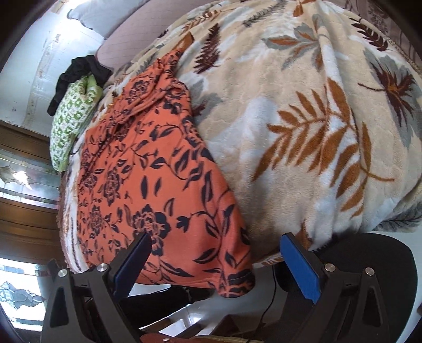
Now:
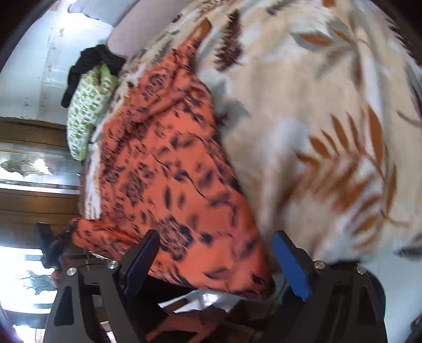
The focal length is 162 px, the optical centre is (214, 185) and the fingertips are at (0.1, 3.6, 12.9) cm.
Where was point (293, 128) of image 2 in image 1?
[263, 106]
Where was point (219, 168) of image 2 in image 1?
[195, 149]
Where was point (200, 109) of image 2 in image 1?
[179, 103]
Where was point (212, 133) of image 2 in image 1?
[189, 120]
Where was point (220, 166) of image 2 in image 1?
[196, 147]
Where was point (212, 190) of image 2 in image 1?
[188, 170]
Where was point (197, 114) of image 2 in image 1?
[176, 107]
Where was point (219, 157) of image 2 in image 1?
[194, 139]
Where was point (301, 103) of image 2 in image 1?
[269, 87]
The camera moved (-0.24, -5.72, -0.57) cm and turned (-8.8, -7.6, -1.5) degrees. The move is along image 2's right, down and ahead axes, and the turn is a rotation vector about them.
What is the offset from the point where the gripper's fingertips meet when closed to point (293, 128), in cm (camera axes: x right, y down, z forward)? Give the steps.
In image 1: (263, 106)
Lens distortion: too large to triangulate
Estimated depth ≈ 15.2 cm
Right of the camera ≈ 8.6 cm
Down from the camera ≈ -6.1 cm
Offset = (right, down, depth) - fingertips = (8.6, -6.1, 15.2) - (0.1, 3.6, 12.9) = (8.5, -9.7, 2.3) cm
Would closing now pinch that exact spot? no
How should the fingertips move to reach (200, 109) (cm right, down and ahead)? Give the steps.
In image 1: (179, 103)
Lens distortion: too large to triangulate
Estimated depth ≈ 21.5 cm
Right of the camera ≈ -1.9 cm
Down from the camera ≈ -10.9 cm
Offset = (right, down, depth) - fingertips = (-1.9, -10.9, 21.5) - (0.1, 3.6, 12.9) = (-2.0, -14.5, 8.6) cm
Would closing now pinch that exact spot? no
